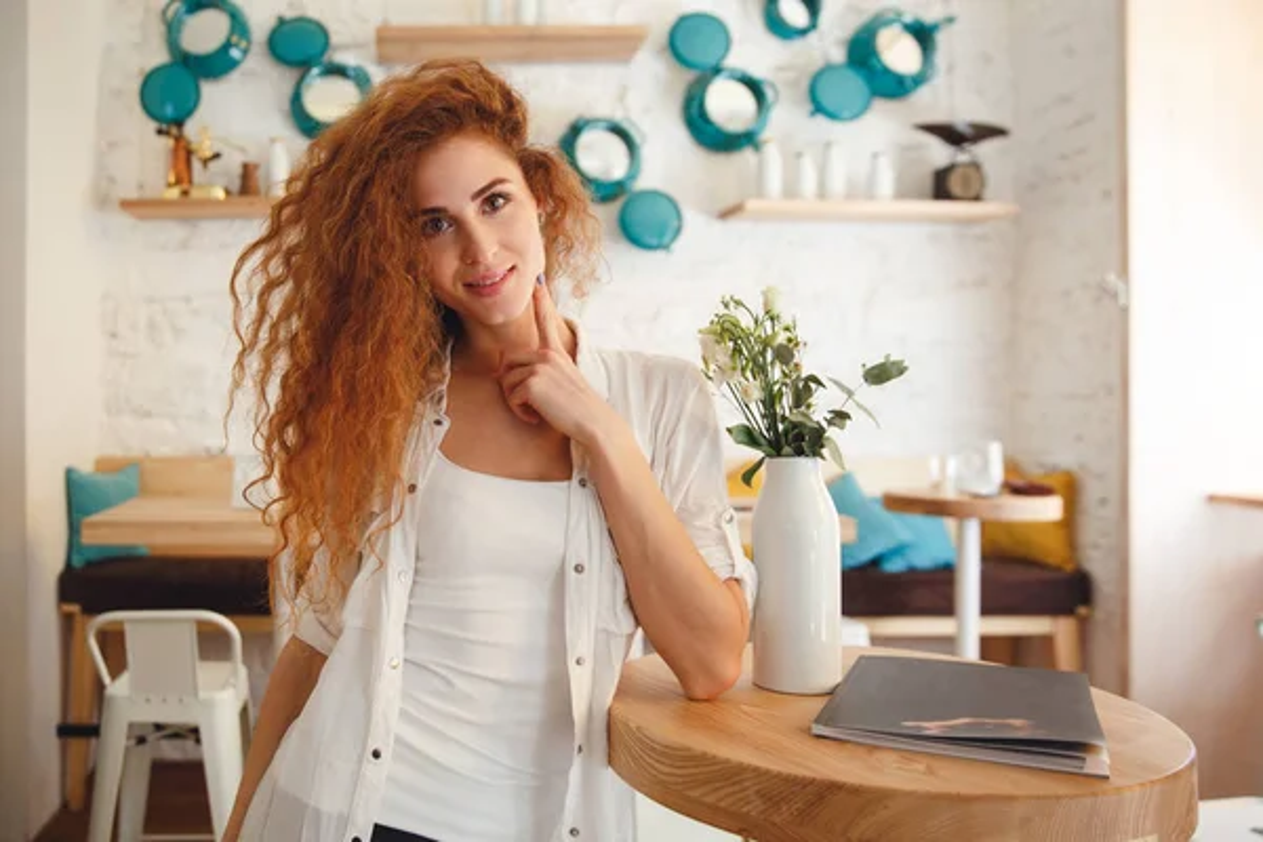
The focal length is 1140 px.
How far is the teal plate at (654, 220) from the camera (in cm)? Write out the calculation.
Endpoints: (618, 219), (683, 219)
Real size ≈ 22.8 cm
Apparent size = 683 - 618 = 65 px
Distance from the camera = focal length × real size / apparent size = 1140 × 22.8 / 65 = 399.9 cm
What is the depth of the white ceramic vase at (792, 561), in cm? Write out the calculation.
Endpoints: (798, 456), (796, 694)
Real size ≈ 25.1 cm
Apparent size = √((798 - 796)² + (694 - 456)²) = 238 px
Distance from the camera = focal length × real size / apparent size = 1140 × 25.1 / 238 = 120.2 cm
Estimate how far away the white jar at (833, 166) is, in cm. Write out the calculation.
Endpoints: (834, 141), (833, 199)
Real size ≈ 20.1 cm
Apparent size = √((834 - 833)² + (199 - 141)²) = 58 px
Distance from the camera = focal length × real size / apparent size = 1140 × 20.1 / 58 = 395.1 cm
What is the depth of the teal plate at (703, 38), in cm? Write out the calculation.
Endpoints: (667, 42), (731, 42)
Real size ≈ 22.4 cm
Apparent size = 731 - 667 = 64 px
Distance from the camera = focal length × real size / apparent size = 1140 × 22.4 / 64 = 399.0 cm
